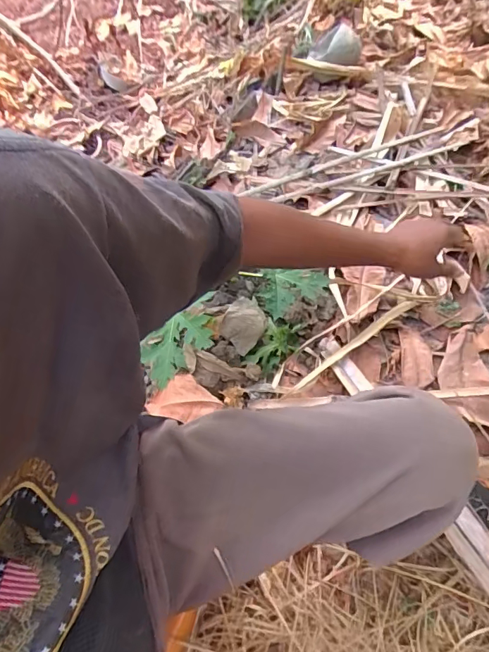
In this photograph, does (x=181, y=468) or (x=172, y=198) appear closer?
(x=172, y=198)

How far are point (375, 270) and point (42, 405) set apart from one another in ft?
2.803

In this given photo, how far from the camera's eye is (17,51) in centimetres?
190.6

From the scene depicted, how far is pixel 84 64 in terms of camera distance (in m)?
1.956

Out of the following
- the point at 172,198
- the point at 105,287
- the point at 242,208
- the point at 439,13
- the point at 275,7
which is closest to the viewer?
the point at 105,287

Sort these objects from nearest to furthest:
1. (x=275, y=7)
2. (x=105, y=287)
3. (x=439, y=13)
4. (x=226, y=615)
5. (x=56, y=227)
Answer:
(x=56, y=227) → (x=105, y=287) → (x=226, y=615) → (x=439, y=13) → (x=275, y=7)

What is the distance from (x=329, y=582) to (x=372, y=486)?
1.296ft

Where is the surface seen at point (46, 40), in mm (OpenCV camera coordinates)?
(-948, -1365, 2141)

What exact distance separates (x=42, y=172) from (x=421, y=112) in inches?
55.82

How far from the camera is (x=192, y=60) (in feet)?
6.581

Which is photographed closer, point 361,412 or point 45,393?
point 45,393

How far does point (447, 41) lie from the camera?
5.439 feet

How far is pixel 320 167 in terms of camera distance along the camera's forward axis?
1.223 metres

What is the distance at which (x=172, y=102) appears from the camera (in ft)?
5.956

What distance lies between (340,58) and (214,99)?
1.786ft

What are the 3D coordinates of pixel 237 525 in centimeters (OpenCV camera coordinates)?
(-0.7, 19.3, 43.4)

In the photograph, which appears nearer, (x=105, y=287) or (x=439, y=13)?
(x=105, y=287)

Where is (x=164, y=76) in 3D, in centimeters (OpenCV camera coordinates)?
(-34.4, -107.5, 192.9)

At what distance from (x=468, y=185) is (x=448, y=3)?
1.063 metres

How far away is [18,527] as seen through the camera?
35.9 centimetres

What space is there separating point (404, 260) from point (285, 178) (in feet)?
2.472

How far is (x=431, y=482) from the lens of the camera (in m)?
0.356

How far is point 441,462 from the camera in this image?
0.355 metres
